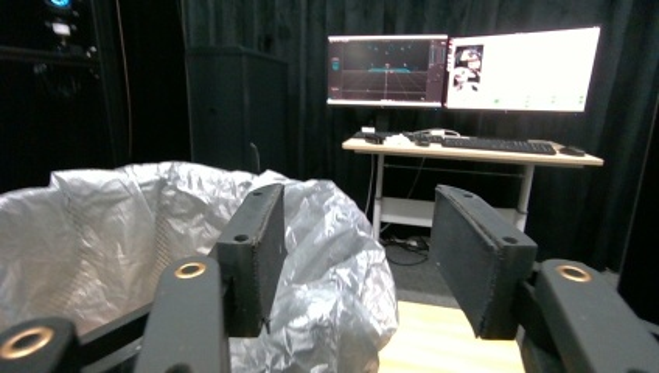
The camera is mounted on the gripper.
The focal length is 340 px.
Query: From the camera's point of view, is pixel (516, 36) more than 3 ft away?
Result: Yes.
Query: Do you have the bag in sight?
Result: Yes.
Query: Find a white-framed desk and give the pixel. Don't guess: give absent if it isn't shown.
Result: (463, 156)
